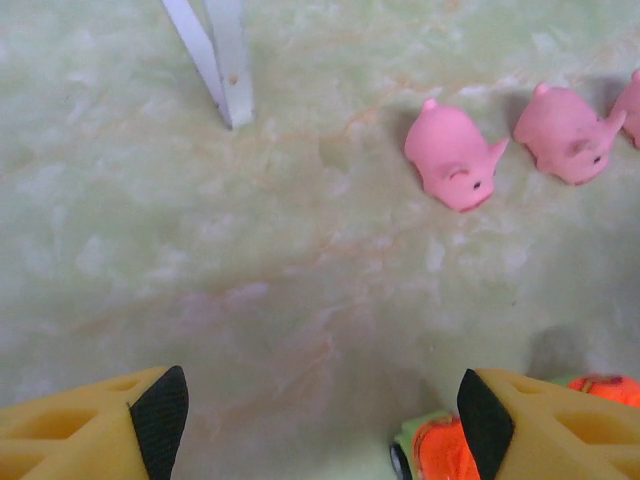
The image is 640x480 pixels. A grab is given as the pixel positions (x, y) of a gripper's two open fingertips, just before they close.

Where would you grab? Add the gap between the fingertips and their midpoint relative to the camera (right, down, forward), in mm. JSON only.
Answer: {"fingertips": [[370, 129], [522, 194]], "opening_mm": 76, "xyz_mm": [58, -36, 180]}

